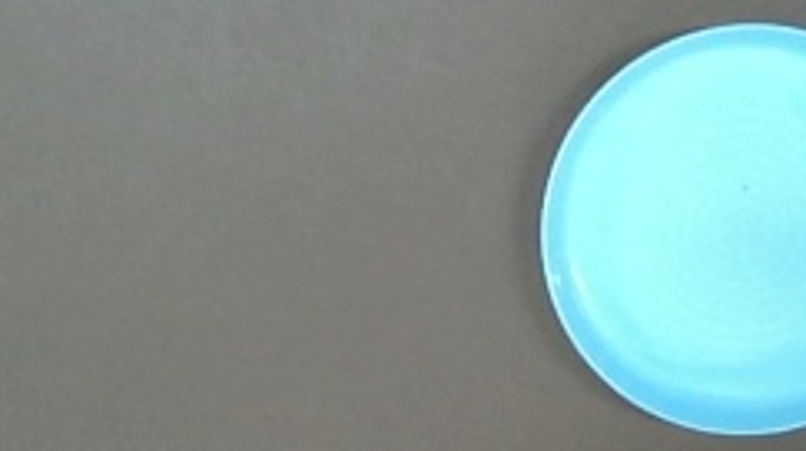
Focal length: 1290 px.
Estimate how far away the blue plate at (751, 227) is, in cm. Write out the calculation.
Actual size ≈ 18.6 cm
Opposite edges: (747, 24), (747, 436)
Size in pixels = 436 − 24 = 412 px
Depth = focal length × actual size / size in pixels = 1290 × 18.6 / 412 = 58.2 cm
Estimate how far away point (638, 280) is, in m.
0.595
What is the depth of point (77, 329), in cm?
61.7
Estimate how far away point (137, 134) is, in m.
0.599
